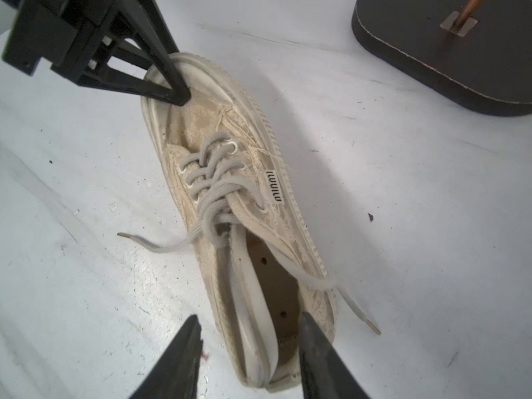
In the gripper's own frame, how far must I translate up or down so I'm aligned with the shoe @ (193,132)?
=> 0.050 m up.
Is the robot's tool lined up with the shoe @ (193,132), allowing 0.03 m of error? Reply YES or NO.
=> NO.
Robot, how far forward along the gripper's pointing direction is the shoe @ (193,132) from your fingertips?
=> 0.133 m.
